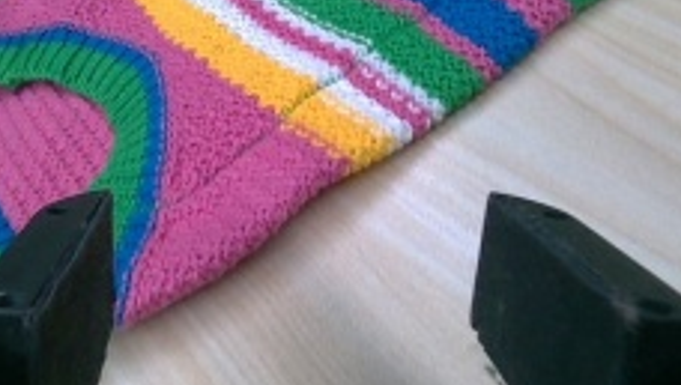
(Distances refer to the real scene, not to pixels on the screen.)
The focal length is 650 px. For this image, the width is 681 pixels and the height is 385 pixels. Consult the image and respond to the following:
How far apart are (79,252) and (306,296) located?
0.090 metres

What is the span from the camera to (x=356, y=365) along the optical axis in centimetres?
15.1

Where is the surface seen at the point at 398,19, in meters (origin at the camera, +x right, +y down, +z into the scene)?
(0.016, -0.050, 0.191)

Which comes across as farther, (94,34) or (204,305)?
(94,34)

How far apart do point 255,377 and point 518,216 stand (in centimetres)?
8.3

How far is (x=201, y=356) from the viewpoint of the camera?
0.515 ft

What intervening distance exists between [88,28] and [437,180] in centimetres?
13.1

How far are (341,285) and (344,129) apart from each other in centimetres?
4.0

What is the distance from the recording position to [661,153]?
167 millimetres

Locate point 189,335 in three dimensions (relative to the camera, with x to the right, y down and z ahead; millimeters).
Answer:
(-38, 36, 160)

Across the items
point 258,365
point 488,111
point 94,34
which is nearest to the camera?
point 258,365

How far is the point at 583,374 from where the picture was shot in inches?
3.11

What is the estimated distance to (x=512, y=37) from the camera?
0.596 ft

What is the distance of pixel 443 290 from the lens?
0.157m

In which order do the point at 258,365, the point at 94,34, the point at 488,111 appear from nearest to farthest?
the point at 258,365, the point at 488,111, the point at 94,34

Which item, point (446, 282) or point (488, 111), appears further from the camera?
point (488, 111)

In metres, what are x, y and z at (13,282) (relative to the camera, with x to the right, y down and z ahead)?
(-0.036, 0.010, 0.067)

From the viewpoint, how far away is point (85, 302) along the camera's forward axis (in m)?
0.079

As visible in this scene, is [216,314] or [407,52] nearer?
[216,314]

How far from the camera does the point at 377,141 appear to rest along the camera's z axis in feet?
0.557

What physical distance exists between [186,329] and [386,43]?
0.096 metres

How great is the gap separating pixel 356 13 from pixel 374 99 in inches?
1.27

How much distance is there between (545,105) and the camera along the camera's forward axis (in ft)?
0.587
